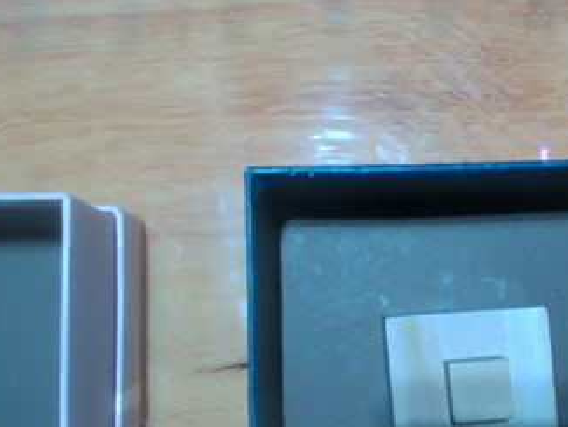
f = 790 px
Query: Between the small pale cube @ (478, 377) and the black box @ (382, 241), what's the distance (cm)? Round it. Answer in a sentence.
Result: The 3D distance between the small pale cube @ (478, 377) and the black box @ (382, 241) comes to 9cm.
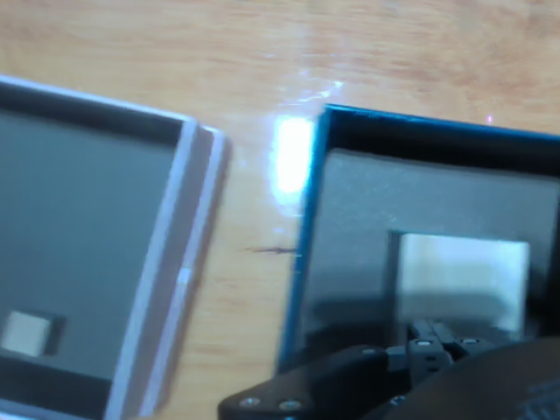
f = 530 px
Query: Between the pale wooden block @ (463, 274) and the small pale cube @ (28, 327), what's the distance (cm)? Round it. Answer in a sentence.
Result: The 3D distance between the pale wooden block @ (463, 274) and the small pale cube @ (28, 327) comes to 22cm.
